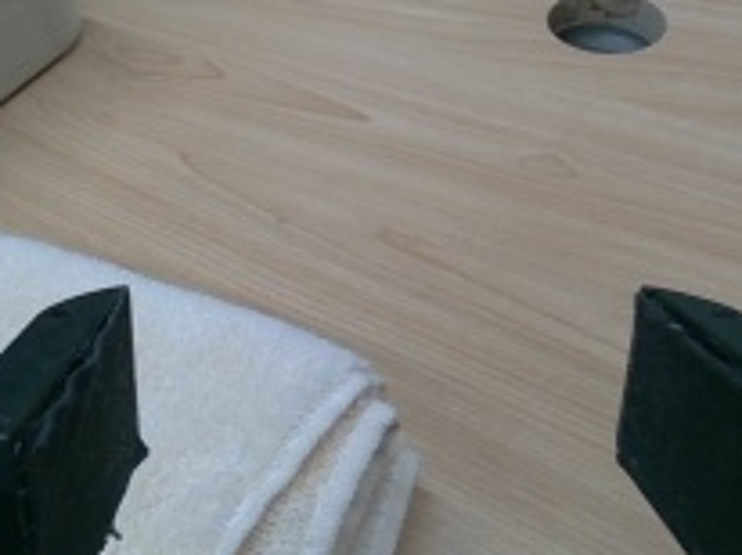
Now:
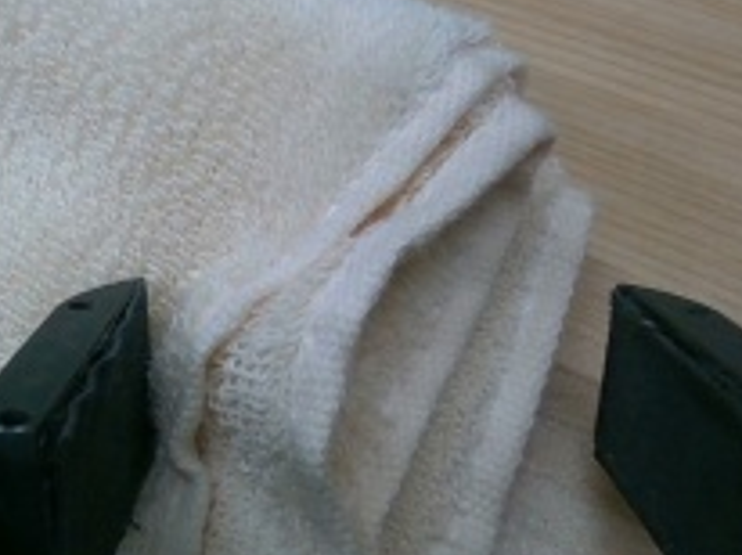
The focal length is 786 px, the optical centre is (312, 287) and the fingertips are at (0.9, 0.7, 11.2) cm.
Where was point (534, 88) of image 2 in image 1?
[395, 378]
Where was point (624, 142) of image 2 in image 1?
[447, 415]
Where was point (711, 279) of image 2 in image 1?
[490, 505]
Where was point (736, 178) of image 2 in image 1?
[509, 442]
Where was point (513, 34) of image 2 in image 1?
[386, 340]
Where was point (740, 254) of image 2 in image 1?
[508, 491]
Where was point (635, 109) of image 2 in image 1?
[455, 394]
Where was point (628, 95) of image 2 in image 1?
[451, 385]
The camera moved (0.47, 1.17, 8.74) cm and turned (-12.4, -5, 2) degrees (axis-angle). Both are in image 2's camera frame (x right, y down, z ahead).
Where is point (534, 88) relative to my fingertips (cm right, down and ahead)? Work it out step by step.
Match in image 1: (395, 378)
Lens distortion: small
Corrected for the turn = (395, 378) rotated by (12.4, 5, -2) degrees = (465, 203)
Parallax in y = 203 − 88 = 115 px
Pixels from centre = 203 − 287 = -84 px
Depth = (focal length × move down − pixels from centre × move ahead) ÷ parallax = (786 × 1.17 − (-84) × 8.74) ÷ 115 = (919.62 − (-734.16)) ÷ 115 = 1653.78 ÷ 115 = 14.4 cm
Right of the camera = (x − centre x) × depth ÷ focal length = (534 − 312) × 14.4 ÷ 786 = 4.1 cm
Down from the camera = (y − centre y) × depth ÷ focal length = (88 − 287) × 14.4 ÷ 786 = -3.6 cm
From the fingertips = (right, down, depth) − fingertips = (4.1, -3.6, 14.4) − (0.9, 0.7, 11.2) = (3.2, -4.3, 3.2) cm
Between the fingers? no
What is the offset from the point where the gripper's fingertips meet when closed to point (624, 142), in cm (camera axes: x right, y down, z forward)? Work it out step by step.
Match in image 1: (447, 415)
Lens distortion: small
Corrected for the turn = (447, 415) rotated by (12.4, 5, -2) degrees = (519, 238)
Parallax in x = 519 − 624 = -105 px
Pixels from centre = 519 − 312 = 207 px
Depth = (focal length × move right − pixels from centre × move ahead) ÷ parallax = (786 × 0.47 − 207 × 8.74) ÷ (-105) = (369.42 − 1809.18) ÷ (-105) = -1439.76 ÷ (-105) = 13.7 cm
Right of the camera = (x − centre x) × depth ÷ focal length = (624 − 312) × 13.7 ÷ 786 = 5.4 cm
Down from the camera = (y − centre y) × depth ÷ focal length = (142 − 287) × 13.7 ÷ 786 = -2.5 cm
From the fingertips = (right, down, depth) − fingertips = (5.4, -2.5, 13.7) − (0.9, 0.7, 11.2) = (4.5, -3.2, 2.5) cm
Between the fingers? no
